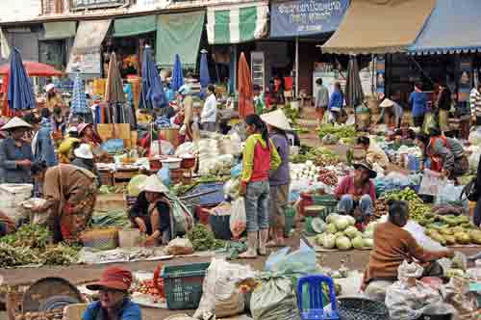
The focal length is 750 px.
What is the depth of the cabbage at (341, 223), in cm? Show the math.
Endpoints: (335, 226), (347, 219)
True size ≈ 18.9 cm
Size in pixels = √((347 − 335)² + (226 − 219)²) = 14 px
Distance = focal length × true size ÷ size in pixels = 750 × 18.9 ÷ 14 = 1012.5 cm
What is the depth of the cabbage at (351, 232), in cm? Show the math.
Endpoints: (346, 227), (356, 235)
True size ≈ 17.3 cm
Size in pixels = √((356 − 346)² + (235 − 227)²) = 13 px
Distance = focal length × true size ÷ size in pixels = 750 × 17.3 ÷ 13 = 998.1 cm
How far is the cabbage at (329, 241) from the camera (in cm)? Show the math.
Endpoints: (329, 234), (329, 248)
True size ≈ 19.7 cm
Size in pixels = 248 − 234 = 14 px
Distance = focal length × true size ÷ size in pixels = 750 × 19.7 ÷ 14 = 1055.4 cm
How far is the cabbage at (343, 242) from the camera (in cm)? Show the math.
Endpoints: (335, 242), (351, 242)
True size ≈ 21.2 cm
Size in pixels = 351 − 335 = 16 px
Distance = focal length × true size ÷ size in pixels = 750 × 21.2 ÷ 16 = 993.8 cm
